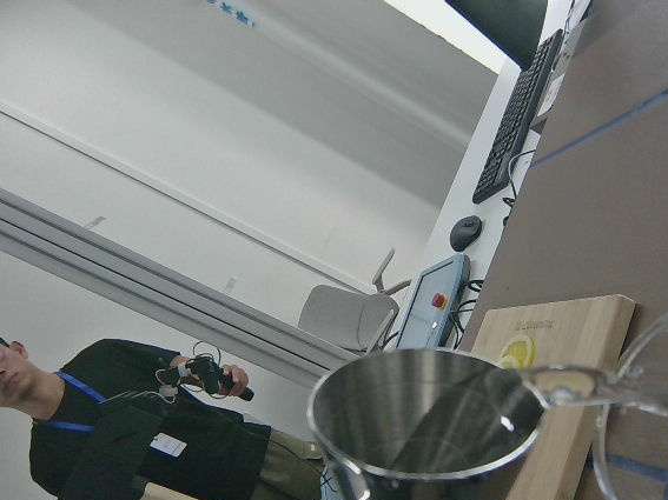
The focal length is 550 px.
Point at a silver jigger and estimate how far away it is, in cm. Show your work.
Location: (428, 487)
Opposite edges: (328, 457), (522, 457)
Apparent size = 522 − 328 = 194 px
True size ≈ 5.5 cm
Depth = focal length × true size / apparent size = 550 × 5.5 / 194 = 15.6 cm
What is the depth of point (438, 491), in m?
0.147
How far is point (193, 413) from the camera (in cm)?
164.5
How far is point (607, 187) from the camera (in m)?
0.594
